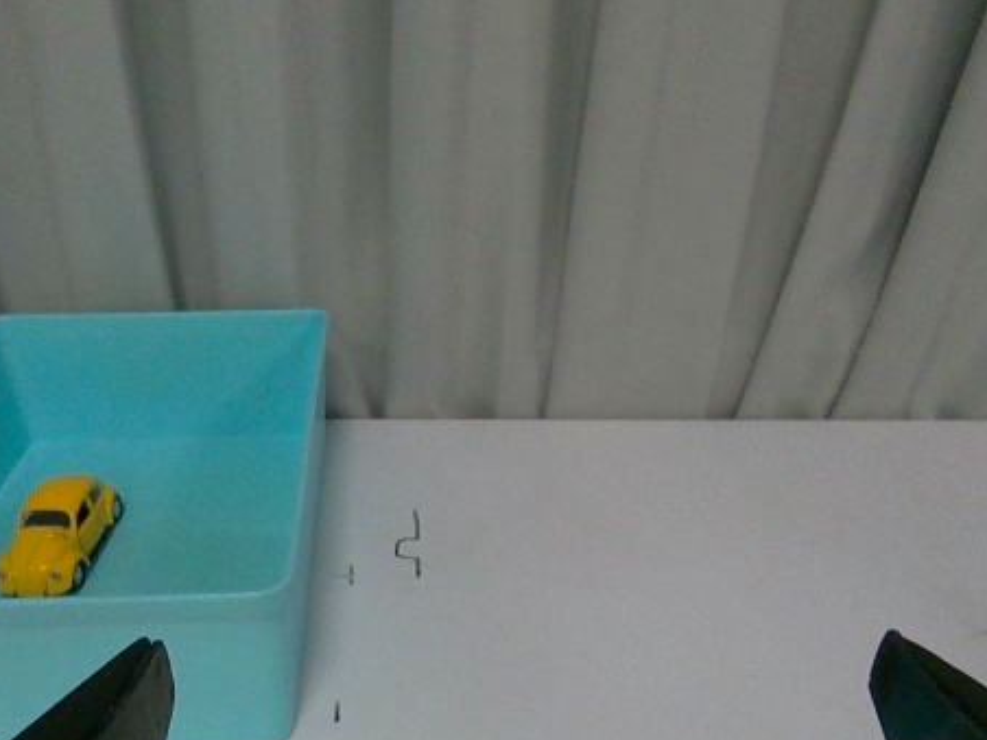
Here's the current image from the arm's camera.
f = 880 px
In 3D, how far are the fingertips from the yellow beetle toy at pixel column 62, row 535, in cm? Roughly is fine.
About 45 cm.

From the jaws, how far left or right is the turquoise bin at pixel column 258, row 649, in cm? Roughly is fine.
8 cm to the left.

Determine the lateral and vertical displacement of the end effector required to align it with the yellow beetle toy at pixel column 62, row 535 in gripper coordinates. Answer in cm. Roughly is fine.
22 cm to the left, 21 cm down.

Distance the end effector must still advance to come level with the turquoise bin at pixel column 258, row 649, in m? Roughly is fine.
About 0.20 m.

